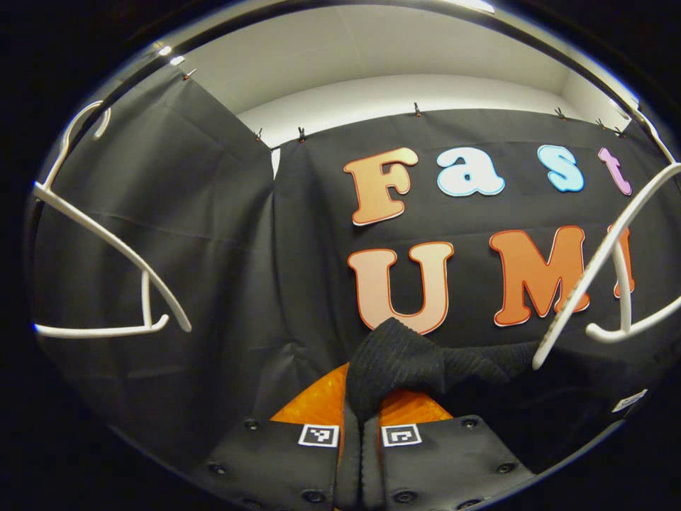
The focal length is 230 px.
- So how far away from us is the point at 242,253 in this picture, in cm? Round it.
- About 71 centimeters from the camera.
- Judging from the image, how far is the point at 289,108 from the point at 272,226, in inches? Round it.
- About 51 inches.
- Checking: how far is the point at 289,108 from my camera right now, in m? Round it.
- 1.38 meters.
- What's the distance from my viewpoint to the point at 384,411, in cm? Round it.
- 8 centimeters from the camera.
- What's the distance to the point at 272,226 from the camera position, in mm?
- It's roughly 871 millimeters from the lens.
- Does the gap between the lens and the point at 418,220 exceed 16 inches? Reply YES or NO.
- YES
